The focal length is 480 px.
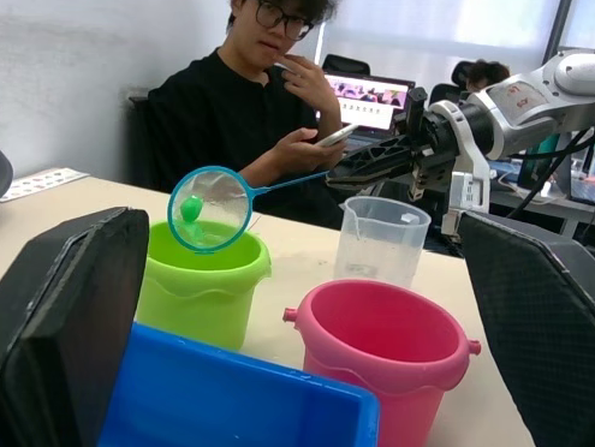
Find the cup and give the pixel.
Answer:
(381, 242)

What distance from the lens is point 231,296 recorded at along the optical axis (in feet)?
1.06

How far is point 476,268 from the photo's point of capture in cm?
9.1

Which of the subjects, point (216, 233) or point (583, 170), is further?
point (583, 170)

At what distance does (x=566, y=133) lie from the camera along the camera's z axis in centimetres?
41.1

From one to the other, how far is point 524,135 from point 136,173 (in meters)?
0.80

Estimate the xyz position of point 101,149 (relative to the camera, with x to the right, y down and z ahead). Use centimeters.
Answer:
(-36.9, -13.9, 87.0)

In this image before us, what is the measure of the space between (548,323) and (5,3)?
0.76 m

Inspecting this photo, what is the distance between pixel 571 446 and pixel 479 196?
12.00 inches

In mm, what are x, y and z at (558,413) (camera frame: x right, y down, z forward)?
(37, 27, 67)

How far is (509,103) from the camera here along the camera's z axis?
1.269 feet

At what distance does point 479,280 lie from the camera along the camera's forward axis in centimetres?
9.1

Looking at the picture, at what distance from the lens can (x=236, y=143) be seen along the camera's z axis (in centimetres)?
95.1

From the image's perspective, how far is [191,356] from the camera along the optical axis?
0.25 metres

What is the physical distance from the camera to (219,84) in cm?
92.4

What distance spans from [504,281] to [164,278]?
26.4 cm

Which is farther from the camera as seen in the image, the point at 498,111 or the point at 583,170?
the point at 583,170

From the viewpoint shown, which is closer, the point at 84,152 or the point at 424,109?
the point at 424,109
